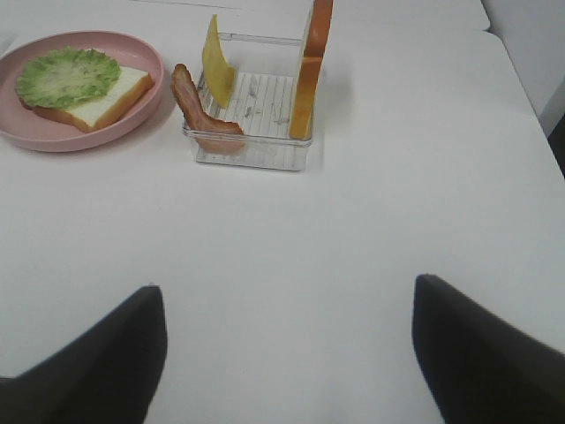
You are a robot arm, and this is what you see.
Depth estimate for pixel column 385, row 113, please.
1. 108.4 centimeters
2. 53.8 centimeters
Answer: 2. 53.8 centimeters
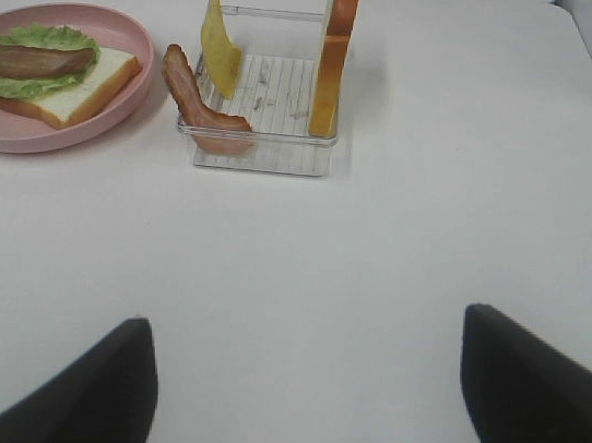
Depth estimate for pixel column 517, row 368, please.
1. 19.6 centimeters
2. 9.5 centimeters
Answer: 2. 9.5 centimeters
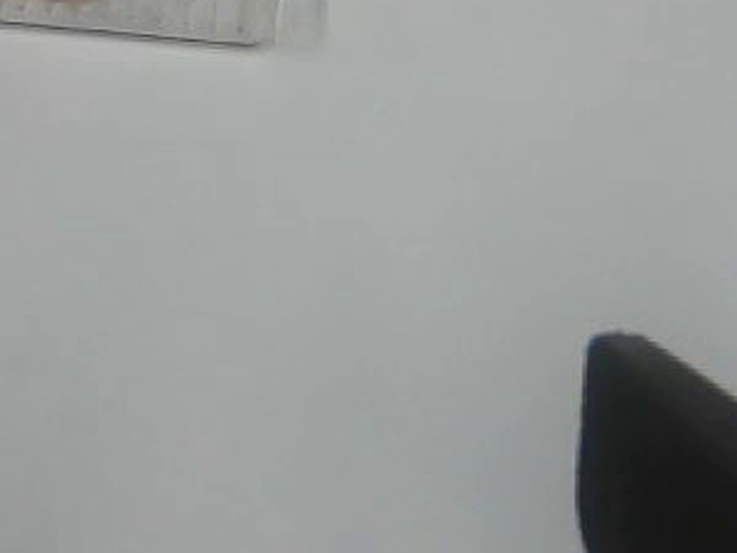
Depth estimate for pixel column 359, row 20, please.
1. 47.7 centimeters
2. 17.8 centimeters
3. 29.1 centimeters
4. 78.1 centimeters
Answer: 1. 47.7 centimeters
